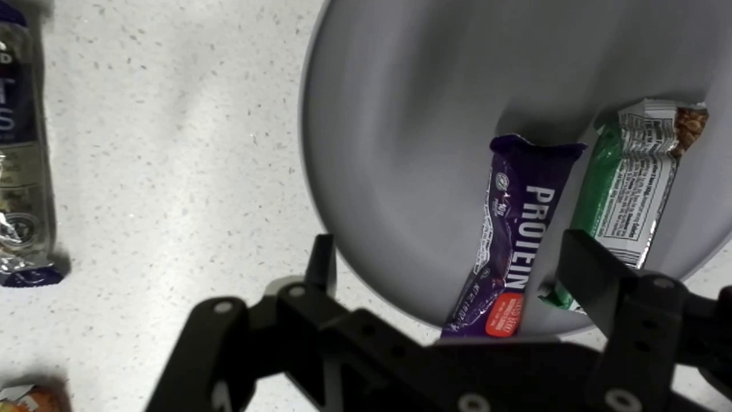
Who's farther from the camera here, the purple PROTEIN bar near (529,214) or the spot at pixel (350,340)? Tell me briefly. My answer is the purple PROTEIN bar near (529,214).
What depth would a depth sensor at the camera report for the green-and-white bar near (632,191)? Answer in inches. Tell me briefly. About 8.8 inches.
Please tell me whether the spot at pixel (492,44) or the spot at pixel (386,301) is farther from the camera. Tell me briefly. The spot at pixel (386,301) is deeper.
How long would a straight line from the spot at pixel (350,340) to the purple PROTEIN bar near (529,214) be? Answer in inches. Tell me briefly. It comes to 6.2 inches.
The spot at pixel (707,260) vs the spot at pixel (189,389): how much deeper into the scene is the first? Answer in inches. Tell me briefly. It's 6.8 inches deeper.
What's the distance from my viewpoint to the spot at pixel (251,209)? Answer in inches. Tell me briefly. 9.5 inches, roughly.
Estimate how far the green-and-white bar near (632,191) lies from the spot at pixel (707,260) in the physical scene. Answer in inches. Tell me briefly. Approximately 3.2 inches.
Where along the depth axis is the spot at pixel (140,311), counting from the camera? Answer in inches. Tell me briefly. That's 10.3 inches.
